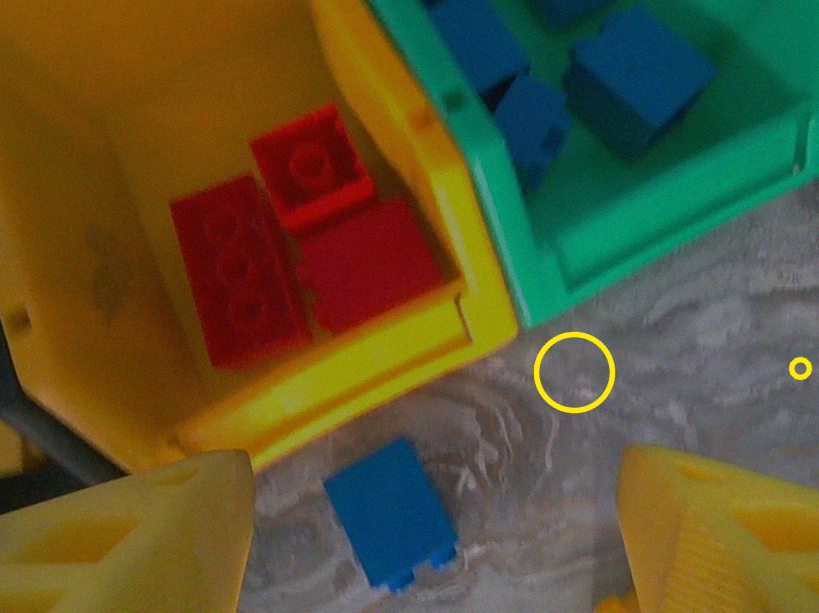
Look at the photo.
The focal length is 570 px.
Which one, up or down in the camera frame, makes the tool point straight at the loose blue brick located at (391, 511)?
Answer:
down
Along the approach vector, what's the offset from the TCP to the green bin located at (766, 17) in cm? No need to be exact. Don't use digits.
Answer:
thirteen centimetres
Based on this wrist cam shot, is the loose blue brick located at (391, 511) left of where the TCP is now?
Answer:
yes
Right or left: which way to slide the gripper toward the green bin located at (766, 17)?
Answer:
right
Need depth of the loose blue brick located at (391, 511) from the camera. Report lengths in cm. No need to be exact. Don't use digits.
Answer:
nineteen centimetres
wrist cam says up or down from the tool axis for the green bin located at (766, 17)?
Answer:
up
